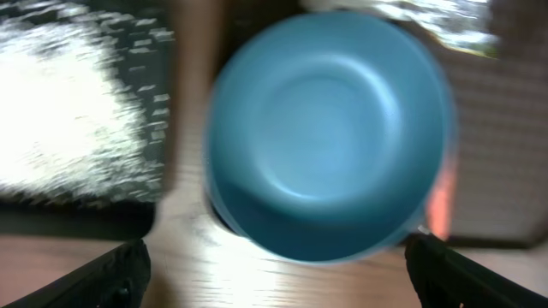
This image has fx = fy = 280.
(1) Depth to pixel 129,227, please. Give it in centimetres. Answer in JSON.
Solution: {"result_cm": 24.3}
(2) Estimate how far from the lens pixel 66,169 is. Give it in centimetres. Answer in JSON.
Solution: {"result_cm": 23.6}
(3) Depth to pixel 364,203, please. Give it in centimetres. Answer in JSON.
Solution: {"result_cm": 27.7}
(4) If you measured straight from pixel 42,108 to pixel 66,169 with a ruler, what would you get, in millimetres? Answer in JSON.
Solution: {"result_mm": 53}
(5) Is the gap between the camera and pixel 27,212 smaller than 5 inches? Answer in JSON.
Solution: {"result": false}
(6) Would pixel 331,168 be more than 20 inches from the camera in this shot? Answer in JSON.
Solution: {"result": false}
